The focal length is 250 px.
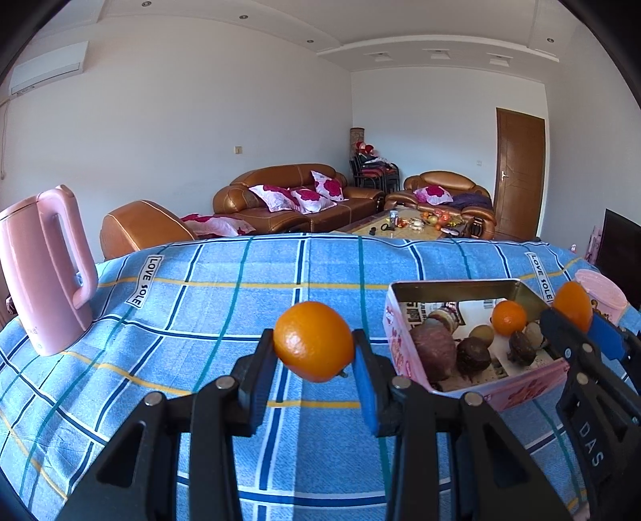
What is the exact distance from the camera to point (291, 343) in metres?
0.101

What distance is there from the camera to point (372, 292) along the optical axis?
29.2cm

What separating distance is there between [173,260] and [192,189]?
2.173 metres

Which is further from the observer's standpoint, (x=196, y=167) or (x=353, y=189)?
(x=353, y=189)

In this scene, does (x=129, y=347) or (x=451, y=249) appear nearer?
(x=129, y=347)

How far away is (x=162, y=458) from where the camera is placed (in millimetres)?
44

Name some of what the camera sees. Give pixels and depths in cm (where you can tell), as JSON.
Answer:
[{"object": "reddish-purple fruit", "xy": [433, 353], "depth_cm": 16.0}, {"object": "orange", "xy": [315, 341], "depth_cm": 9.9}, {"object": "pink tin box", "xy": [401, 353], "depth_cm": 18.8}, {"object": "pink kettle", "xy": [44, 273]}, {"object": "cloth-covered table", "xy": [200, 305], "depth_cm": 28.7}]

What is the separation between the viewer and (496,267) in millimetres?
292

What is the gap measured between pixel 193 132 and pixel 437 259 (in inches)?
97.65

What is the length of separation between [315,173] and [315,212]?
34.87 inches

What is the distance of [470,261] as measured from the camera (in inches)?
11.84

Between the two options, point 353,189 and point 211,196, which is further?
point 353,189

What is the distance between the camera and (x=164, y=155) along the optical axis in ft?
5.724

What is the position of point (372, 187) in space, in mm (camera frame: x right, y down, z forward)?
(933, -1354, 3611)

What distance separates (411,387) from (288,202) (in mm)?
2225

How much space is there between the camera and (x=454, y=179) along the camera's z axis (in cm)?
301.5

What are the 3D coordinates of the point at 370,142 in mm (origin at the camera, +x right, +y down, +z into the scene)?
(1019, -2349, 3853)

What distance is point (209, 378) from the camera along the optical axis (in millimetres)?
196
